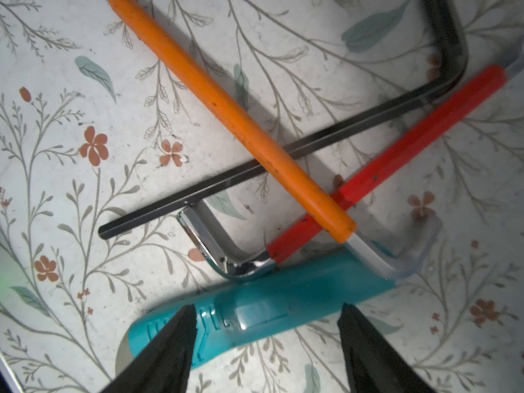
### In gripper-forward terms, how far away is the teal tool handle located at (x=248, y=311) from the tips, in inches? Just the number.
0.4

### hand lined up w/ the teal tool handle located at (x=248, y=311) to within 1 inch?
yes

